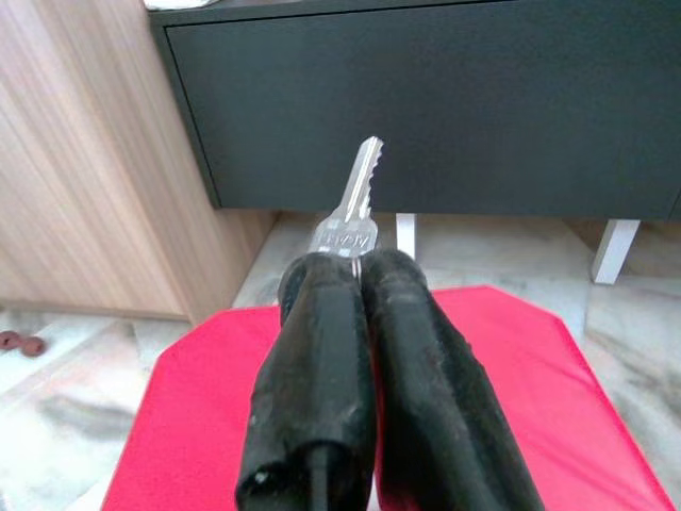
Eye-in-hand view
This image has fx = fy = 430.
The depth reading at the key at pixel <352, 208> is 12.2 cm.
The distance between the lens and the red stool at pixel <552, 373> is 23.2 cm.
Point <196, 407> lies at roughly 23.2 cm from the camera.
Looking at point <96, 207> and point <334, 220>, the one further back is point <96, 207>.
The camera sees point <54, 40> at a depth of 48.2 cm.
